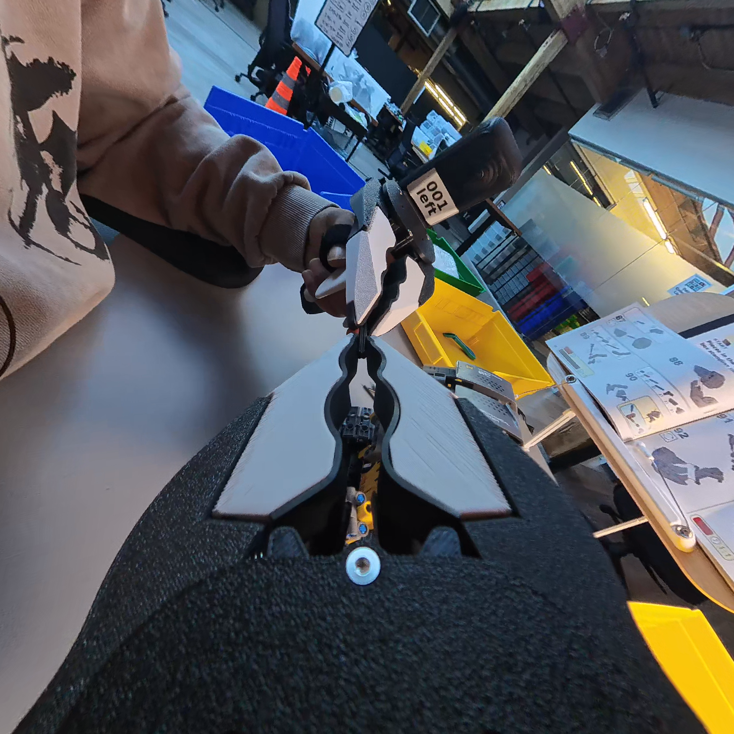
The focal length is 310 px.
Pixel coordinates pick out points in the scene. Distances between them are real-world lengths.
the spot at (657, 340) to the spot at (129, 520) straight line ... 0.57 m
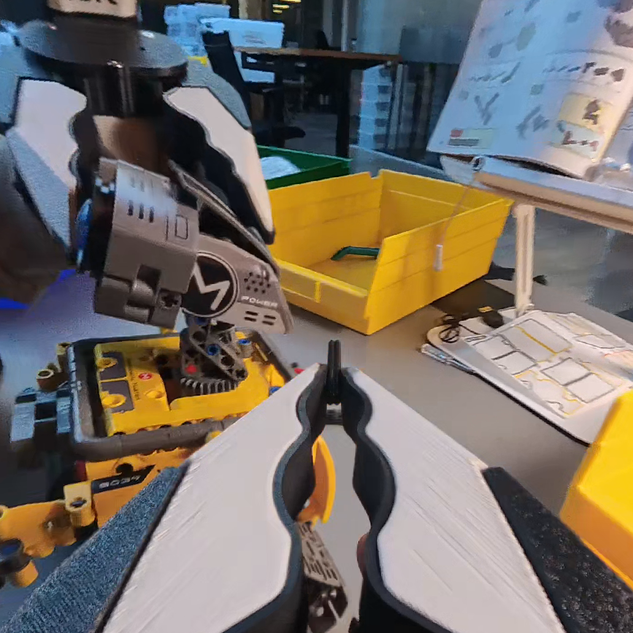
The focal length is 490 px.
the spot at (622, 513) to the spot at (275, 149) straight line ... 0.83 m
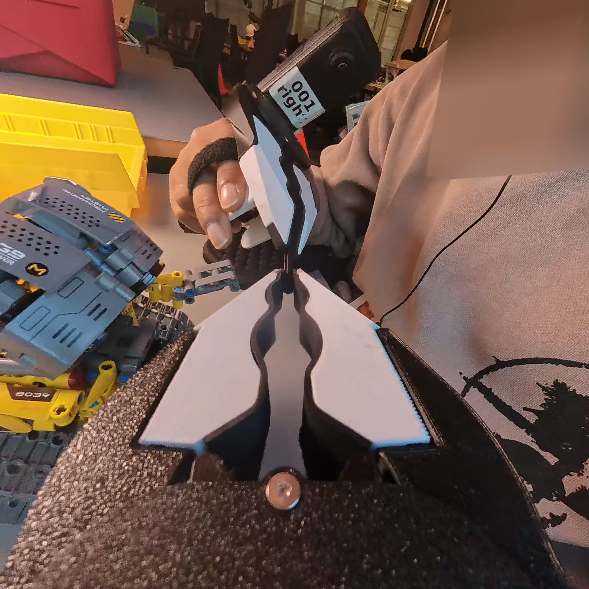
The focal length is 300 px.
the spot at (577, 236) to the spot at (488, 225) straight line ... 0.05 m
